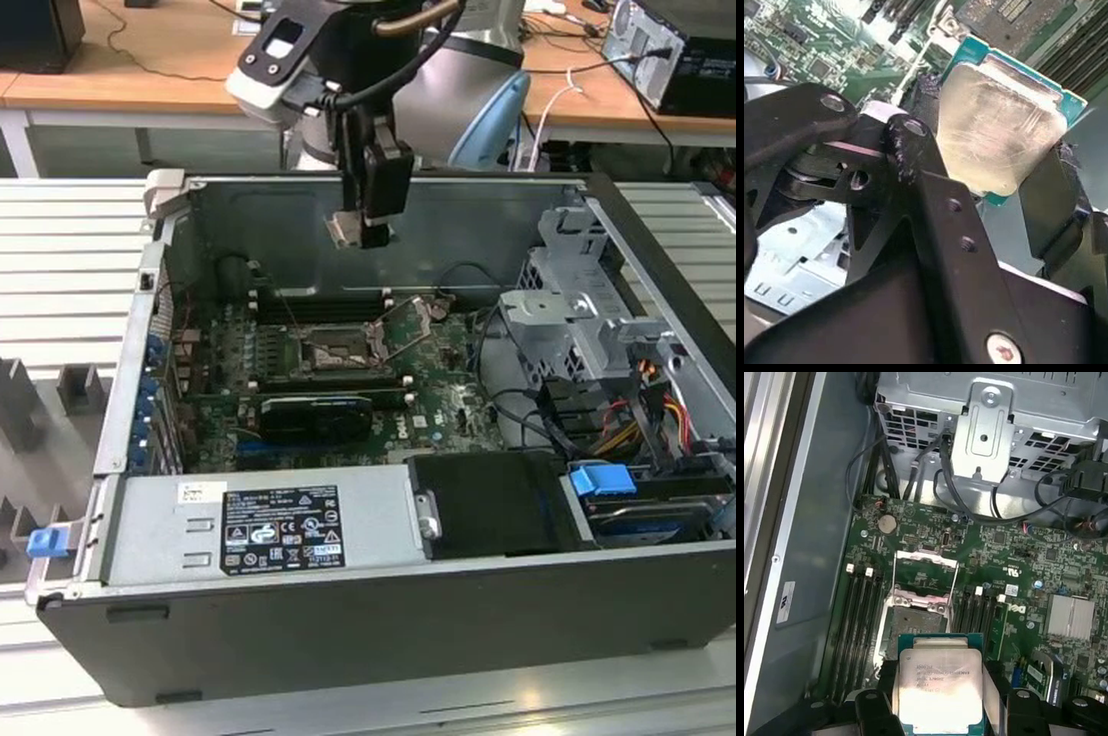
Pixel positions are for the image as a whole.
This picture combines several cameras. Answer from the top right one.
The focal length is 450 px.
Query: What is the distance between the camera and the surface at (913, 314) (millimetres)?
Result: Approximately 71 millimetres
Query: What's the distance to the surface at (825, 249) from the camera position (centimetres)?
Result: Approximately 33.8 centimetres
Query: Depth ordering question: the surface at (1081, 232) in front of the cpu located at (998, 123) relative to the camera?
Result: Yes
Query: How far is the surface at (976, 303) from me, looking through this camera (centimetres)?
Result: Approximately 6.8 centimetres
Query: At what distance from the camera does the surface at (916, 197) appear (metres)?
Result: Approximately 0.087 metres
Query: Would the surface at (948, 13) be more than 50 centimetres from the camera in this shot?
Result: No
